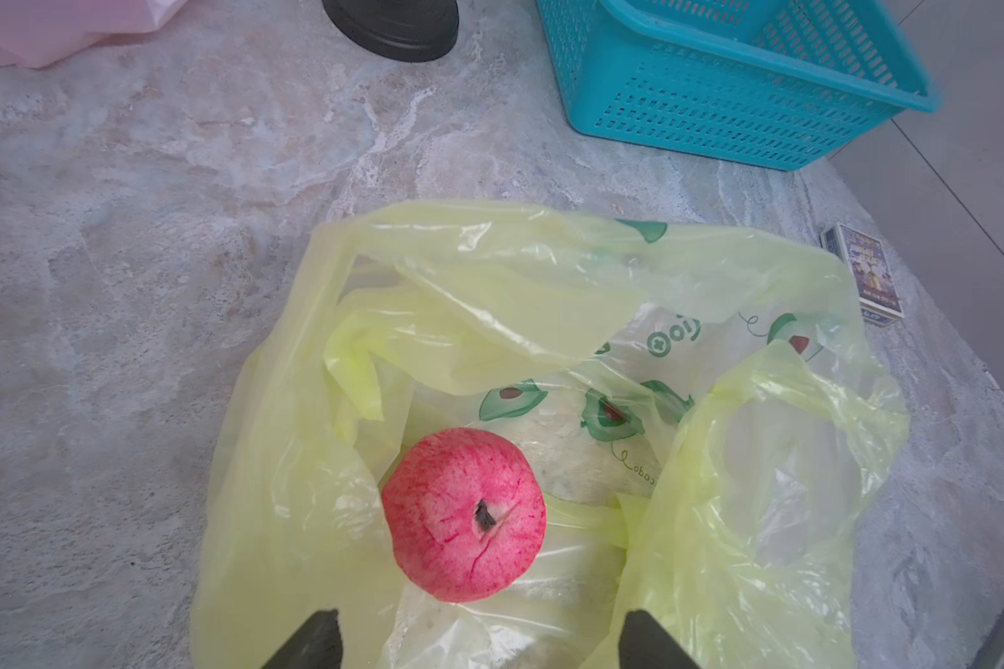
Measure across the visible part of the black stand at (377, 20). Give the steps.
True size ≈ 10.2 cm
Edges: (331, 20), (458, 20)
Apparent size = 458 - 331 = 127 px
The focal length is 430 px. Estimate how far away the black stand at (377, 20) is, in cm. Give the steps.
Distance from the camera = focal length · true size / apparent size = 430 · 10.2 / 127 = 34.5 cm
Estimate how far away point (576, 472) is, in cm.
26.0
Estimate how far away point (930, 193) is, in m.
0.455
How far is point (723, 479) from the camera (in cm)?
20.6
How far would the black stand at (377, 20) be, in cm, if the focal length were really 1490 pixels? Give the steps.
Distance from the camera = focal length · true size / apparent size = 1490 · 10.2 / 127 = 119.7 cm
